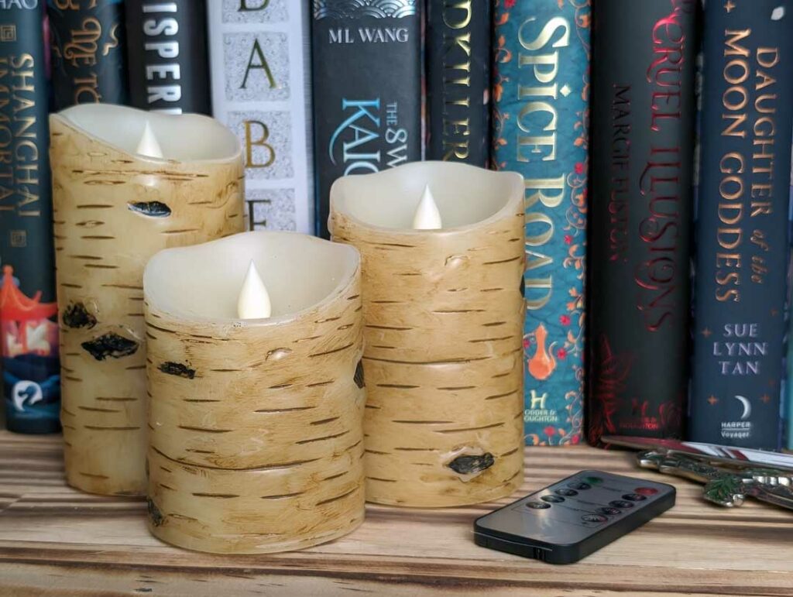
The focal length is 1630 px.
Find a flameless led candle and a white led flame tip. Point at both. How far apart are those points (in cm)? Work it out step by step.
Flameless led candle: pixel (110, 256), depth ≈ 65.2 cm
White led flame tip: pixel (254, 296), depth ≈ 62.2 cm
Difference across the image ≈ 6.2 cm
Depth difference = 65.2 - 62.2 = 3.0 cm
Total distance = √(difference across the image² + depth difference²) = √(6.2² + 3.0²) = 6.9 cm
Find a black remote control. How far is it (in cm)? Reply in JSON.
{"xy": [573, 517], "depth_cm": 61.9}
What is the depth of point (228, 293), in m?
0.65
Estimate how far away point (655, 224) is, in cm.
70.3
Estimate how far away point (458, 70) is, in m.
0.71
